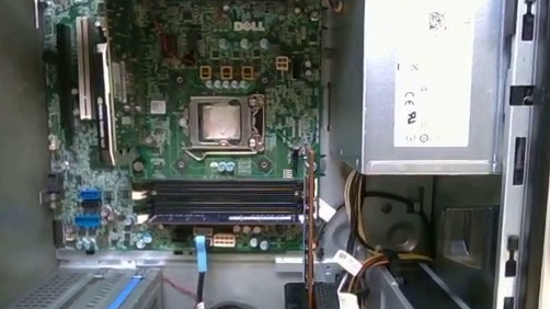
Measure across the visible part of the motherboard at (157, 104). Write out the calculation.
Physical size ≈ 24.2 cm
Edge pixels: (47, 104), (320, 104)
Size in pixels = 320 − 47 = 273 px
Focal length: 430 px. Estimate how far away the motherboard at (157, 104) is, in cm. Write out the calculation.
Depth = focal length × physical size ÷ size in pixels = 430 × 24.2 ÷ 273 = 38.1 cm
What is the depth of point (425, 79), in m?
0.24
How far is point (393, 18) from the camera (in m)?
0.24
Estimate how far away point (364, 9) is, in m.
0.24
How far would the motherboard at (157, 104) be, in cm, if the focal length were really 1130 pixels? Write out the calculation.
Depth = focal length × physical size ÷ size in pixels = 1130 × 24.2 ÷ 273 = 100.2 cm
